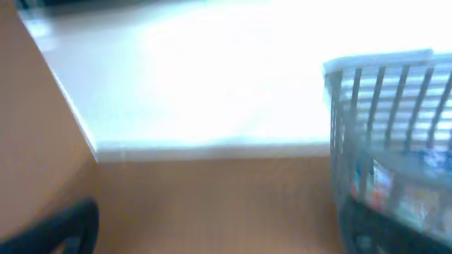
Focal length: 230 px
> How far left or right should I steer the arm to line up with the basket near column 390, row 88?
Right by 29.2 centimetres.
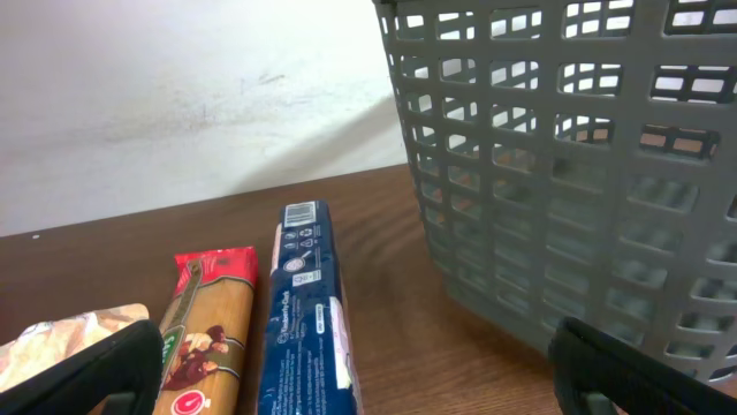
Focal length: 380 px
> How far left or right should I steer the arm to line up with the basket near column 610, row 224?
Right by 11.6 centimetres.
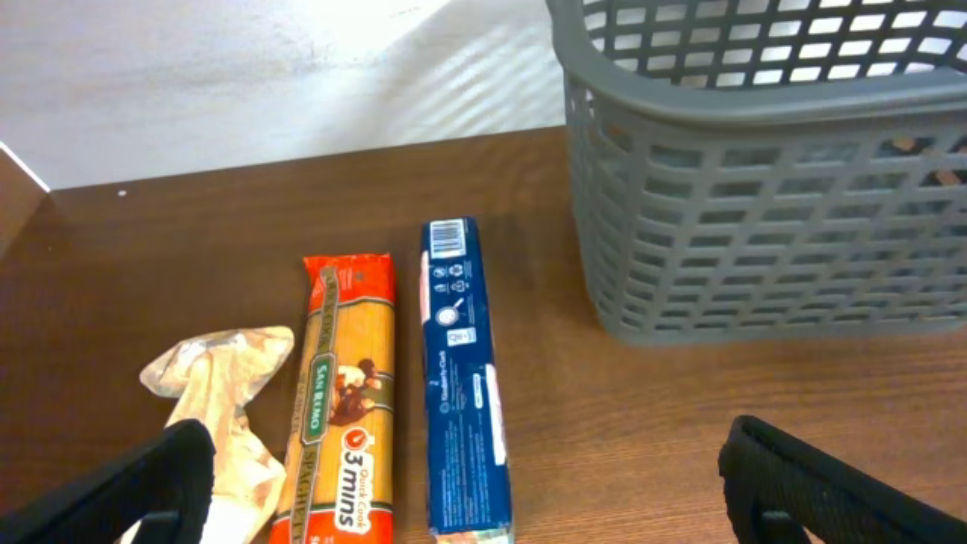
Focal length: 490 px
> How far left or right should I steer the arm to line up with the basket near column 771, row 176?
Right by 14.5 centimetres.
